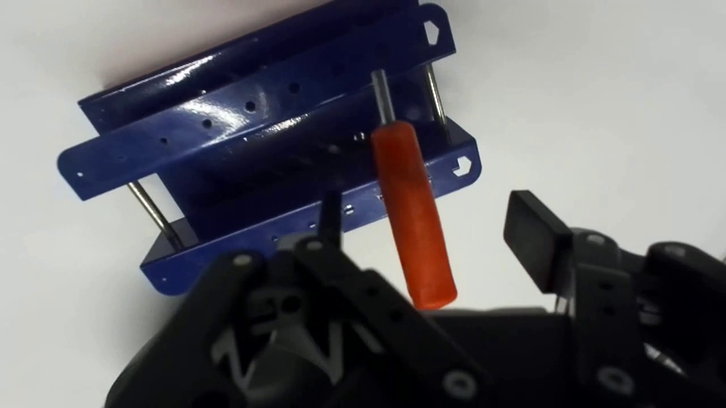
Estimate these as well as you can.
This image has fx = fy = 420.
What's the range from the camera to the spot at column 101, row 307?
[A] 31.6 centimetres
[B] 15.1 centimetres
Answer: A
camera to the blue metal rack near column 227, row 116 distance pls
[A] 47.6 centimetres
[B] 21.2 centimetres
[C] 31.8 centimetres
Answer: B
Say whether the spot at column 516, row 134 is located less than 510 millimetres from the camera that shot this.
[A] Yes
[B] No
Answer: A
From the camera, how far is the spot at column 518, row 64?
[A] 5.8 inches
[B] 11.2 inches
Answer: B
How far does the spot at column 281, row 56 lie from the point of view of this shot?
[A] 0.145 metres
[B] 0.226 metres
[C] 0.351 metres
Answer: B
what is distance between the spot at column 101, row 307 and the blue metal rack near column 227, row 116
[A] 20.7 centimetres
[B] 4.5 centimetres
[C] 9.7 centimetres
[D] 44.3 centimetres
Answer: A
